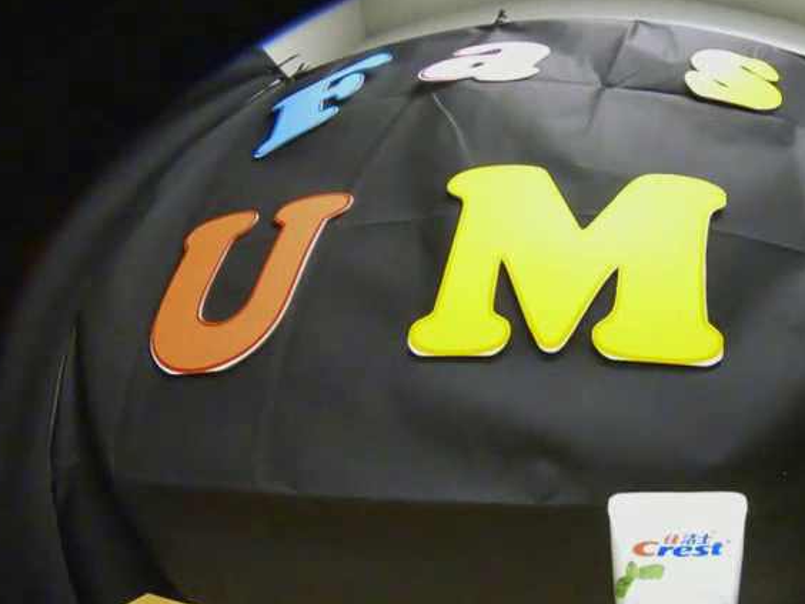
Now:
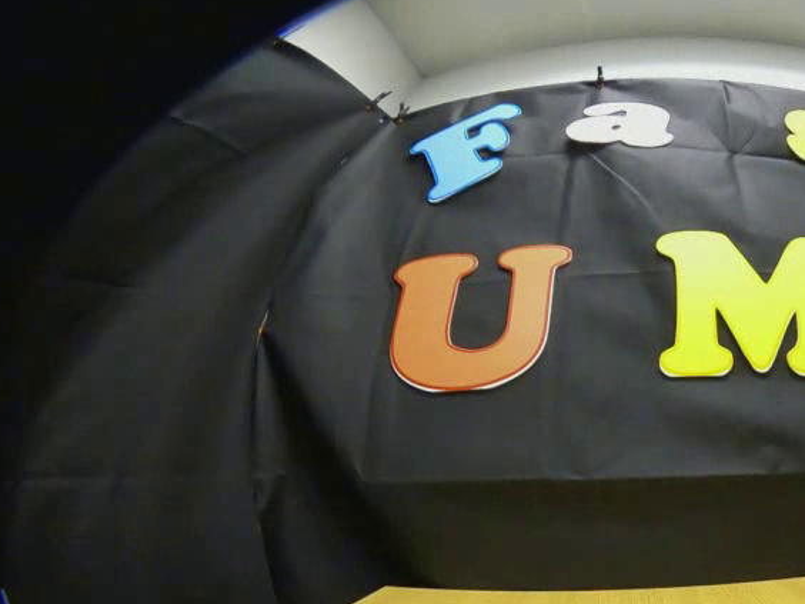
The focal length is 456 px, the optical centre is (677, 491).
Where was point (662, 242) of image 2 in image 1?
[459, 179]
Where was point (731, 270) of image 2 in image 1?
[537, 212]
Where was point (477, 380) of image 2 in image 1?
[211, 360]
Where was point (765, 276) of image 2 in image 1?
[585, 220]
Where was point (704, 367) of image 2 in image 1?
[467, 343]
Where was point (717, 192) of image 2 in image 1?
[561, 123]
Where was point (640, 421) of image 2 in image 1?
[371, 419]
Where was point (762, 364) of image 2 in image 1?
[553, 341]
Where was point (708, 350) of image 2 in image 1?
[477, 319]
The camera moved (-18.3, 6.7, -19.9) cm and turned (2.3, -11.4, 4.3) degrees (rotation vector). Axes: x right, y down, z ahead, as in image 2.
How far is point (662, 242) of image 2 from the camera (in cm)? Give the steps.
In image 1: (459, 179)
Lens distortion: too large to triangulate
Depth by eye ≈ 63.8 cm
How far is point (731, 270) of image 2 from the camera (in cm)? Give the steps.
In image 1: (537, 212)
Lens distortion: too large to triangulate
Depth by eye ≈ 65.0 cm
